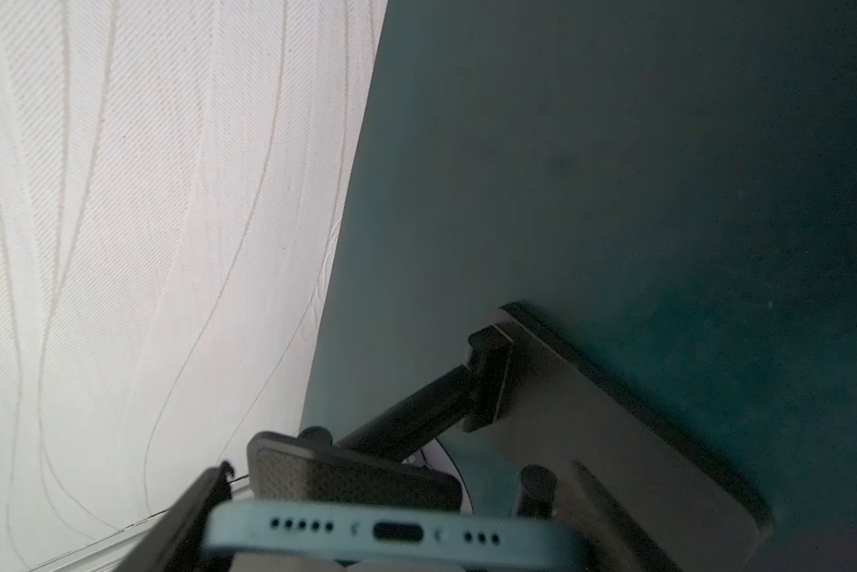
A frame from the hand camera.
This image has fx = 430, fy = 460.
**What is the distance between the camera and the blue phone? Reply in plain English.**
In this image, the depth of the blue phone is roughly 7.1 centimeters.

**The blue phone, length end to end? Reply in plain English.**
Along its longest axis, the blue phone measures 6.4 centimeters.

